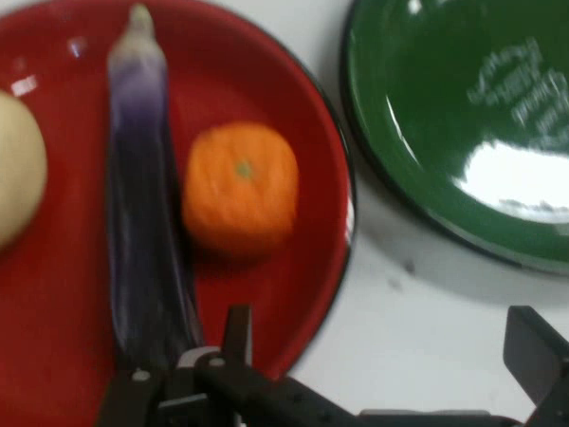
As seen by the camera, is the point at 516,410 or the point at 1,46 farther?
the point at 1,46

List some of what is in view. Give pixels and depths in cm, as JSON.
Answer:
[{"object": "orange", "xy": [242, 185], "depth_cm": 24.9}, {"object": "purple eggplant", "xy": [141, 229], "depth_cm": 25.7}]

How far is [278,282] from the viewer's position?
0.284m

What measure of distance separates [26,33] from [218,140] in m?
0.134

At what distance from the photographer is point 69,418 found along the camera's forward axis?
0.264m

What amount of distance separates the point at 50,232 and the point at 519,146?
24.8cm

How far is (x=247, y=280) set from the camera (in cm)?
28.6

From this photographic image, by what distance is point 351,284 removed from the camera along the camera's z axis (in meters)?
0.289

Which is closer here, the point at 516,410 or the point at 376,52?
the point at 516,410

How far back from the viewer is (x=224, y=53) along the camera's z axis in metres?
0.308

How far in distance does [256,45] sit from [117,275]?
13.6 cm

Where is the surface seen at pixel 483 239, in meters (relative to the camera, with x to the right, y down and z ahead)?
(0.090, 0.012, 0.263)

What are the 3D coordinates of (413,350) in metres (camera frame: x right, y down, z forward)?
(0.063, 0.067, 0.279)

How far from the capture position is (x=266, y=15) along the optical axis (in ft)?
1.096

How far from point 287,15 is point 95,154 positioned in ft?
0.441

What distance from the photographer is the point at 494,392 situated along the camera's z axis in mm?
274

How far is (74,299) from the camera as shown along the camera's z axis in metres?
0.288
